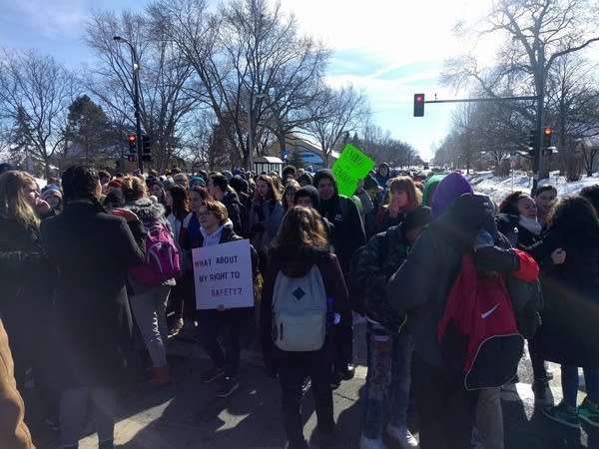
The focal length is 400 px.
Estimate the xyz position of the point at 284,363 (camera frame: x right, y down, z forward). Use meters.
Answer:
(-0.11, 0.96, 2.73)

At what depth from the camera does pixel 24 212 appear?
3.04 m

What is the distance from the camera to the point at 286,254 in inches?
105

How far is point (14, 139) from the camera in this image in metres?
31.6

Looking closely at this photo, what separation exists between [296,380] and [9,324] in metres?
2.29

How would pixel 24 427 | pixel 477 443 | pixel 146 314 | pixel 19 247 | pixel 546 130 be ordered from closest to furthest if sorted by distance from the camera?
pixel 24 427 < pixel 477 443 < pixel 19 247 < pixel 146 314 < pixel 546 130

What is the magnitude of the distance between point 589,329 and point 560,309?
230mm

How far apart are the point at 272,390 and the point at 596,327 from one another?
2.77 metres

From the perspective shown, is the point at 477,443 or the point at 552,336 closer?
the point at 477,443

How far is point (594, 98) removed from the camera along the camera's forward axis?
104 feet

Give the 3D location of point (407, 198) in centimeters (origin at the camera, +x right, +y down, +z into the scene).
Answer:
(90, -22, 329)

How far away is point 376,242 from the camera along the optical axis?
279 centimetres

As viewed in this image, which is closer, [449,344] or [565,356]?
[449,344]

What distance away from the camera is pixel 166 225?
3922 millimetres

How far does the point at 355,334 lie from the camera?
5.17 metres

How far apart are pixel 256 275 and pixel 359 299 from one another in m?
1.23

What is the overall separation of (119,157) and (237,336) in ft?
134

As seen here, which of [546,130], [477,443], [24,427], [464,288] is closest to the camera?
[24,427]

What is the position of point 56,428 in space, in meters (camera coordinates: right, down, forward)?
(-2.00, 1.68, 3.25)

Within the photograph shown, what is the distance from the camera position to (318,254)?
264 cm

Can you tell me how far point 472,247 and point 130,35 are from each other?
30.3 meters

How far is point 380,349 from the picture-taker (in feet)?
9.40

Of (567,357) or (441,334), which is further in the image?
(567,357)
